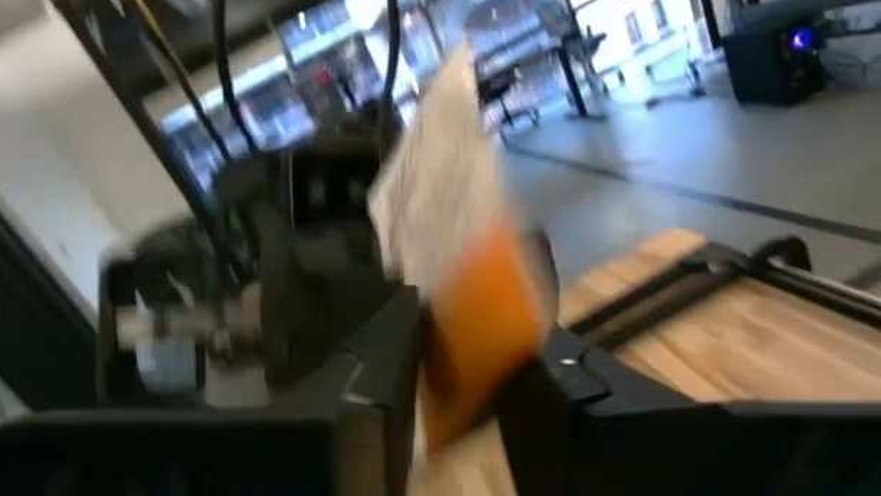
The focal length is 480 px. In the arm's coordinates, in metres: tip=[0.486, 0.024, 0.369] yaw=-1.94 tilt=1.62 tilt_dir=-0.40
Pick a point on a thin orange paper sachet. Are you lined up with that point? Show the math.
Thin orange paper sachet: pixel (452, 248)
Spot straight below the gripper: below the picture
Offset right in the picture ≈ 0.009 m
Offset up in the picture ≈ -0.019 m, after correcting for the viewing angle (in raw pixels, the point is above the landing spot)
Picture right, in the arm's axes = (cos(yaw), sin(yaw)) = (cos(-1.94), sin(-1.94)) = (-0.361, -0.933)
Picture up, in the arm's axes = (-sin(yaw), cos(yaw)) = (0.933, -0.361)
Move = offset right × picture right + offset up × picture up = 0.009 × (-0.361, -0.933) + (-0.019) × (0.933, -0.361) = (-0.021, -0.002) m
Goal = tip + move = (0.486, 0.024) + (-0.021, -0.002) = (0.465, 0.022) m
Length of the move = √((-0.021)² + (-0.002)²) = 0.021 m
Lined up (within 0.02 m)? 0.021 ≥ 0.02, so no
